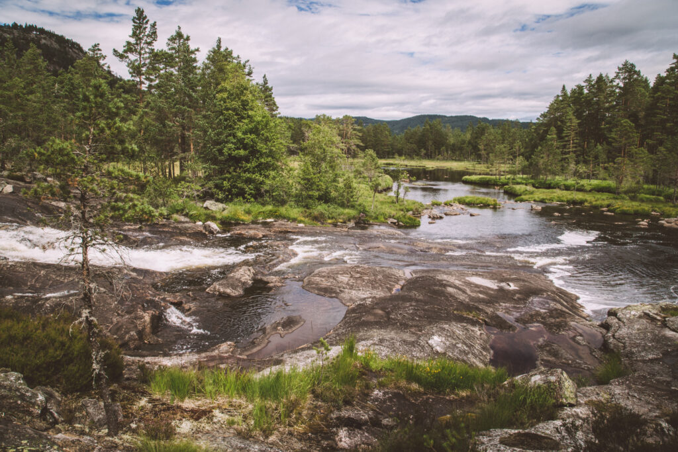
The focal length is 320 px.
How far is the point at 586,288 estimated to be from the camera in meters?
18.6

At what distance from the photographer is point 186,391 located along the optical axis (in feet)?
21.4

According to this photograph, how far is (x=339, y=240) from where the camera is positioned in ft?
89.8

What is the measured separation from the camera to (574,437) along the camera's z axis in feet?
17.3

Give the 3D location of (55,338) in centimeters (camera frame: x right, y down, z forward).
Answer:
(-536, 213, 612)

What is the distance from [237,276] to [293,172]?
24.3 m

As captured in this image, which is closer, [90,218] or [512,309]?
[90,218]

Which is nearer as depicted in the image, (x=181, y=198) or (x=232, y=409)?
(x=232, y=409)

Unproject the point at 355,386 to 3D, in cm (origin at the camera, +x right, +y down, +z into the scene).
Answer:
(37, 355, 716)

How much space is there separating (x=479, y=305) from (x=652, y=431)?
9078 mm

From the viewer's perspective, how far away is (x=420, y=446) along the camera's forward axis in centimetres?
504

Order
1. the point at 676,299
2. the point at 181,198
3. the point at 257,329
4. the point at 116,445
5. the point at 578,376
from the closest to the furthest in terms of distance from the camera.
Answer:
the point at 116,445, the point at 578,376, the point at 257,329, the point at 676,299, the point at 181,198

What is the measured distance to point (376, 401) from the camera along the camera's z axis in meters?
6.84

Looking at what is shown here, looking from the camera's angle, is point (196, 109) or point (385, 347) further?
point (196, 109)

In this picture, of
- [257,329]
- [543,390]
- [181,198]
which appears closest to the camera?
[543,390]

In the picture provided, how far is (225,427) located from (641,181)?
77103 millimetres

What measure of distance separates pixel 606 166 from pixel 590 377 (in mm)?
80906

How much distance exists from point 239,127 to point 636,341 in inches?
1427

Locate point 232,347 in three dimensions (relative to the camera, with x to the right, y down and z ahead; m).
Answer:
(-3.51, 4.00, 10.70)

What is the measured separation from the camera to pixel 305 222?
3369cm

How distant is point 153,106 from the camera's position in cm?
4178

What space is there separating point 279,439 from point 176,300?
10.3 metres

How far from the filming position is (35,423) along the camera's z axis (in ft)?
14.7
